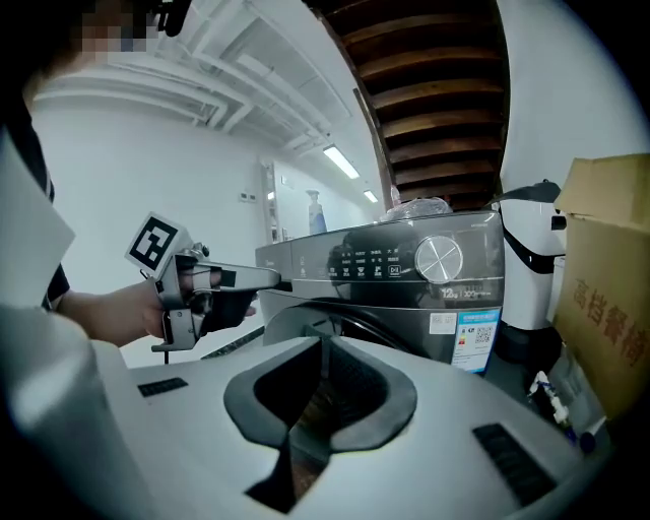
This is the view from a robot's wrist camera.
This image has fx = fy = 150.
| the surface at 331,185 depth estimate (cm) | 303.3 |
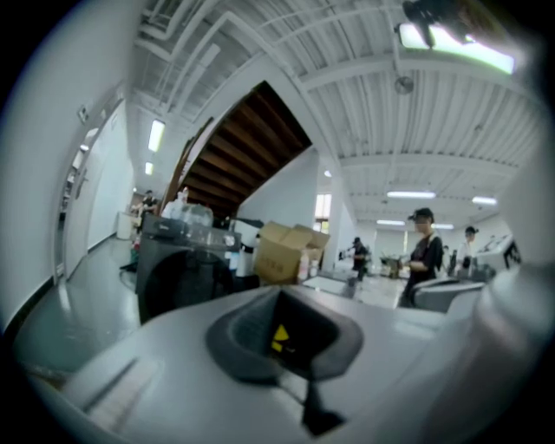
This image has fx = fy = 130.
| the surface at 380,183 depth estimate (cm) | 275.8 |
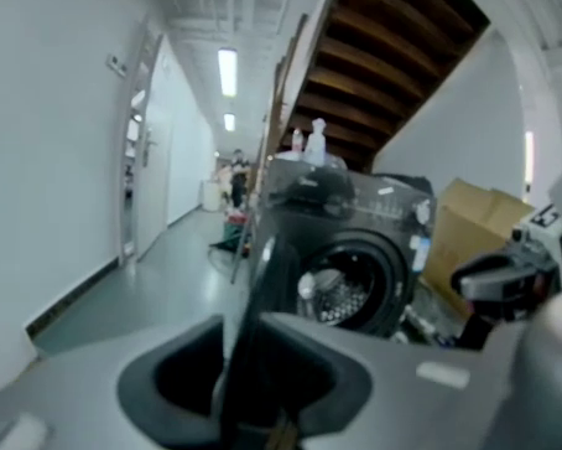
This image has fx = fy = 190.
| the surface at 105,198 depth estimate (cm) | 91.5 |
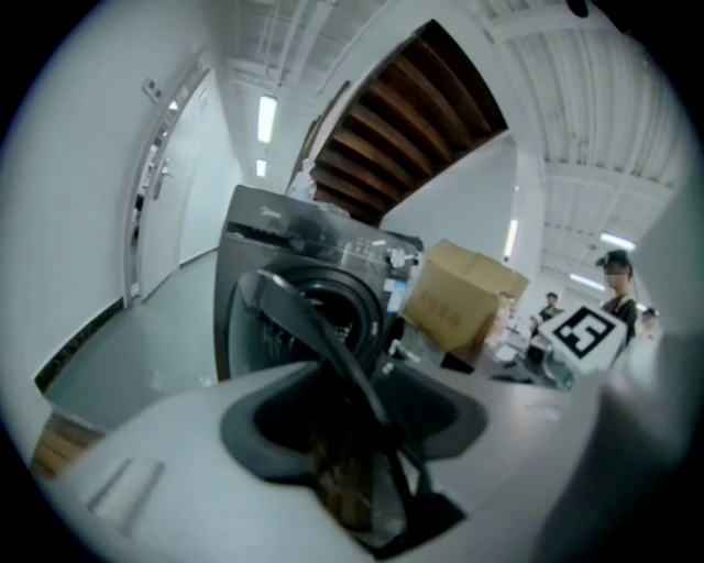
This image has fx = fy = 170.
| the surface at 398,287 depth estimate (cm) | 56.4 |
